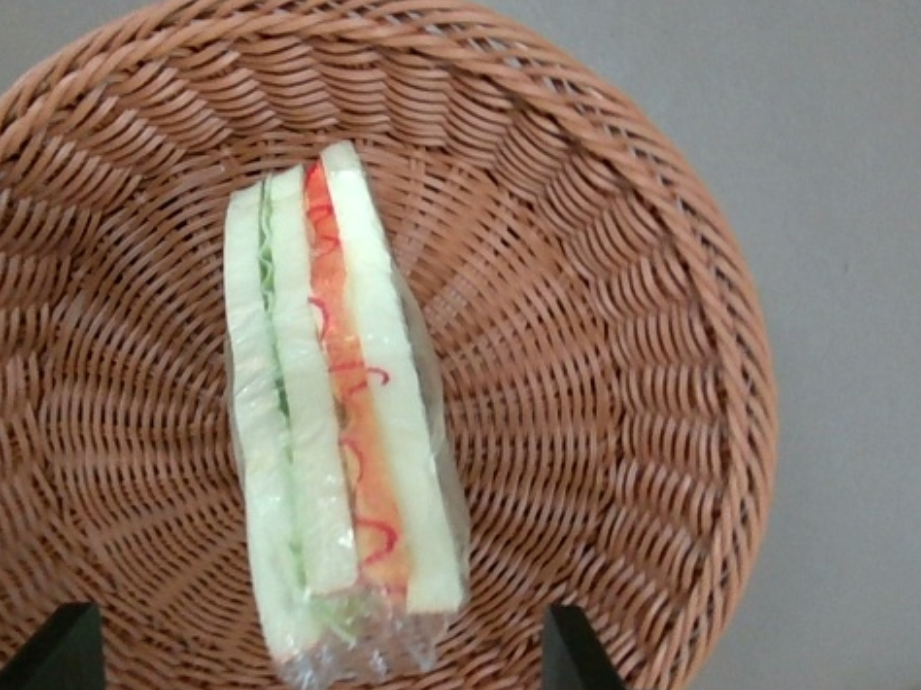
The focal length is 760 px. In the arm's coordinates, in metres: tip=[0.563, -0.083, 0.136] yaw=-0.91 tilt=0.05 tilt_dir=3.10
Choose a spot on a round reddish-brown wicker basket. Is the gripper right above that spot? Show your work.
Round reddish-brown wicker basket: at (49, 403)
Going straight down, the gripper lands at: (330, 607)
Gap right in the picture ≈ -0.118 m
Gap up in the picture ≈ 0.018 m
Picture right, in the arm's axes = (cos(yaw), sin(yaw)) = (cos(-0.91), sin(-0.91)) = (0.614, -0.790)
Picture up, in the arm's axes = (-sin(yaw), cos(yaw)) = (0.790, 0.614)
Move = gap right × picture right + gap up × picture up = -0.118 × (0.614, -0.790) + 0.018 × (0.790, 0.614) = (-0.058, 0.104) m
Goal = tip + move = (0.563, -0.083) + (-0.058, 0.104) = (0.505, 0.021) m
Length of the move = √((-0.058)² + 0.104²) = 0.119 m
Lined up (within 0.02 m)? 0.119 ≥ 0.02, so no
